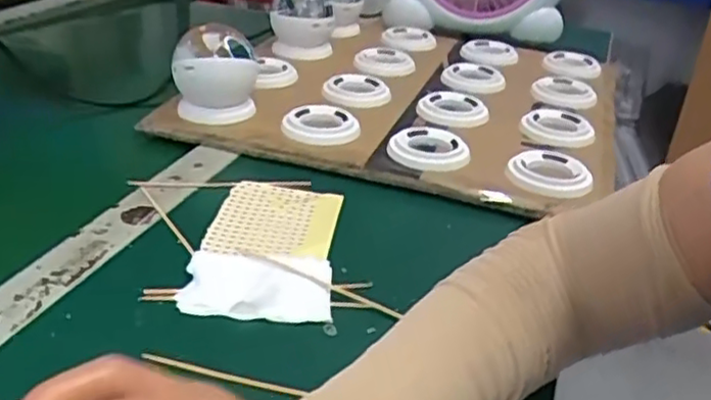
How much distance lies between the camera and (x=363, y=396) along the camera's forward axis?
281 millimetres

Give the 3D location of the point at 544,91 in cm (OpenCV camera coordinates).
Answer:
(22.1, -12.7, 82.2)

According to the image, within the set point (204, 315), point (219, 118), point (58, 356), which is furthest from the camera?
point (219, 118)

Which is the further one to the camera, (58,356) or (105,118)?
(105,118)

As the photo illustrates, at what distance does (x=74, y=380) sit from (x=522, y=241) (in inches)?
9.85

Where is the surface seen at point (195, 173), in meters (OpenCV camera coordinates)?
(-0.138, -0.022, 0.606)

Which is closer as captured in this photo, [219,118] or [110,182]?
[219,118]

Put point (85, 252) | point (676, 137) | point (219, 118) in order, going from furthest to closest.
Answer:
point (676, 137)
point (219, 118)
point (85, 252)

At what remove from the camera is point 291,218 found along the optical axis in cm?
54.8

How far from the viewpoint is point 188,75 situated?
663mm

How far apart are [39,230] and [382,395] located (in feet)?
3.190

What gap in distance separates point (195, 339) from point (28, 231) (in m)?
0.806

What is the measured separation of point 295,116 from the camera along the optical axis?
673mm

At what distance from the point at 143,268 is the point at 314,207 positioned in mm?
150

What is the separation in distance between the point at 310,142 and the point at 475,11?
52.8 cm

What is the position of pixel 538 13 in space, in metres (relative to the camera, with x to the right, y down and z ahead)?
(0.270, -0.275, 1.038)

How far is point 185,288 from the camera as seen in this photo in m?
0.450

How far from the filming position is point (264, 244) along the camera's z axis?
1.682 ft

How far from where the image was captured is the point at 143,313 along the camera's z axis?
0.431 metres

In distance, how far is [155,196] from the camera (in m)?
0.557

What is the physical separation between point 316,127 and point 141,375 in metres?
0.472

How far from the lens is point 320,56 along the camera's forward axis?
2.976 ft

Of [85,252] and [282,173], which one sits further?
[282,173]
